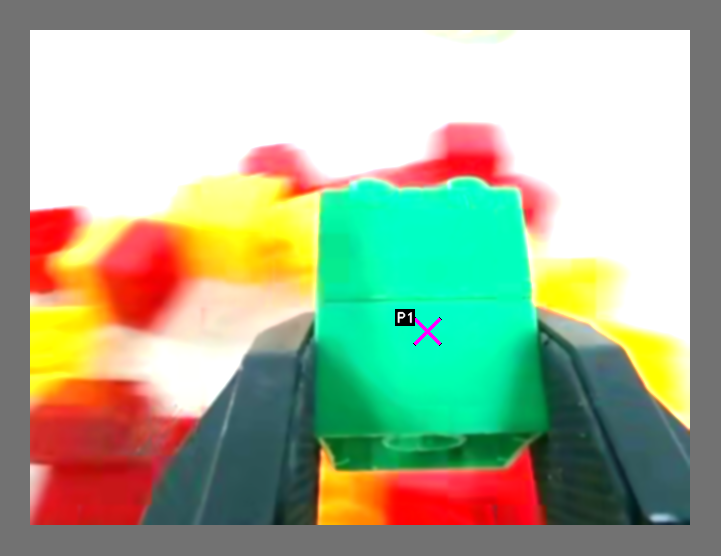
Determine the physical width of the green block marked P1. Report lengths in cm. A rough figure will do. 3 cm.
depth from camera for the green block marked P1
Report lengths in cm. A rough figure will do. 9 cm.
